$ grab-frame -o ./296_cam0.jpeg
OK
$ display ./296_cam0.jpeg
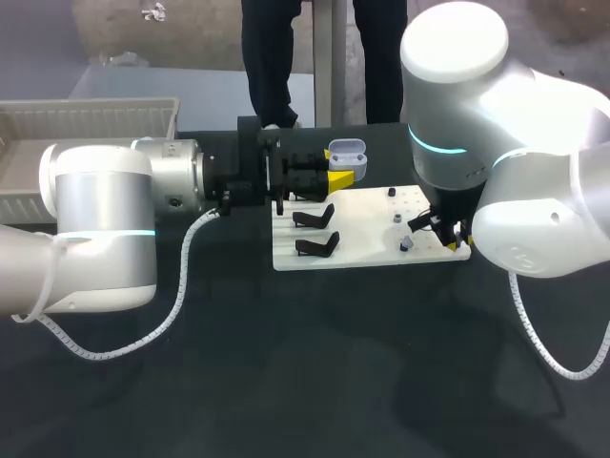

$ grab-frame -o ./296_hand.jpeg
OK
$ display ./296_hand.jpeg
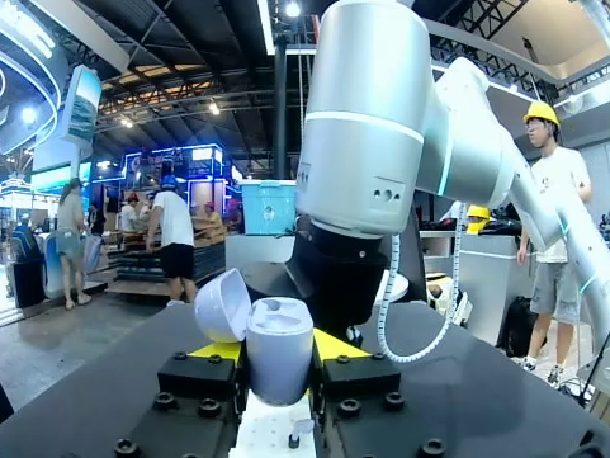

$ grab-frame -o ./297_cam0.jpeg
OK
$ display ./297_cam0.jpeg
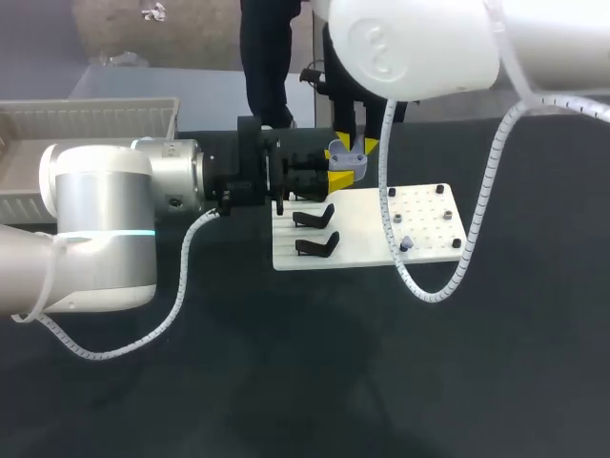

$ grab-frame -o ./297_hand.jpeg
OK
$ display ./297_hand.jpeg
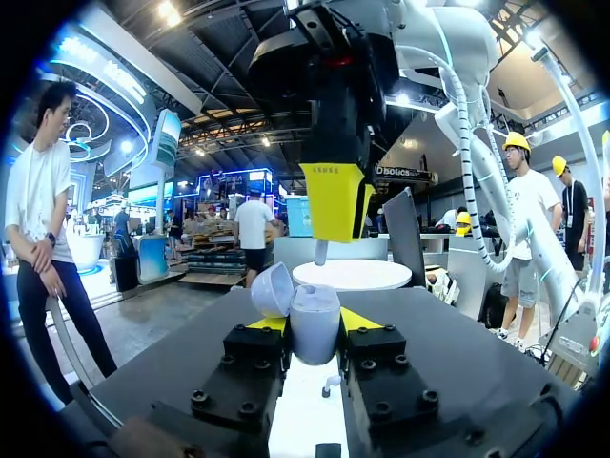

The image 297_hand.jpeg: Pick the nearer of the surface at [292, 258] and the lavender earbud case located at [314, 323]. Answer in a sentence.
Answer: The nearer to the camera, of the surface at [292, 258] and the lavender earbud case located at [314, 323], is the lavender earbud case located at [314, 323].
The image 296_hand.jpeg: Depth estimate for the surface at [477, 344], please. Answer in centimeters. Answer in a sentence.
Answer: The estimated depth of the surface at [477, 344] from the camera is 38.0 centimetres.
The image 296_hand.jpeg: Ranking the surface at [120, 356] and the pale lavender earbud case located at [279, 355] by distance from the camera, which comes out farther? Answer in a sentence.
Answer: Looking at the surface at [120, 356] and the pale lavender earbud case located at [279, 355], the one further back is the surface at [120, 356].
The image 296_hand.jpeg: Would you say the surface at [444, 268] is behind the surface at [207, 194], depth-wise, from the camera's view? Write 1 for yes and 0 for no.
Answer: 0
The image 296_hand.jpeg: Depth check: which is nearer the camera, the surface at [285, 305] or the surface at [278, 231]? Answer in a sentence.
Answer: From the camera's viewpoint, the closer of the surface at [285, 305] and the surface at [278, 231] is the surface at [285, 305].
